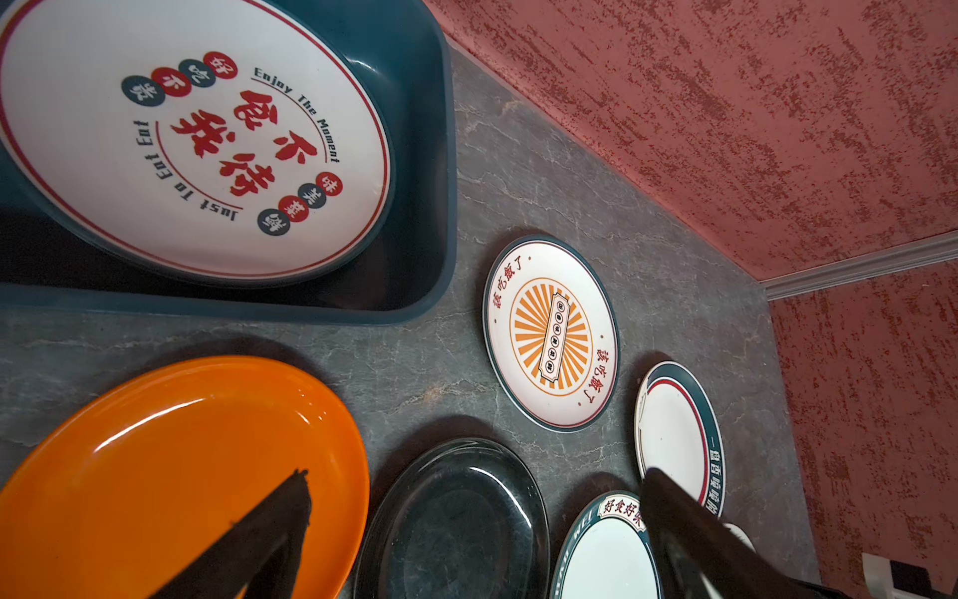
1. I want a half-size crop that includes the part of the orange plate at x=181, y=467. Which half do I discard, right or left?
Right
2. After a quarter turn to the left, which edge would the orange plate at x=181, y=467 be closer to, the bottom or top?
Bottom
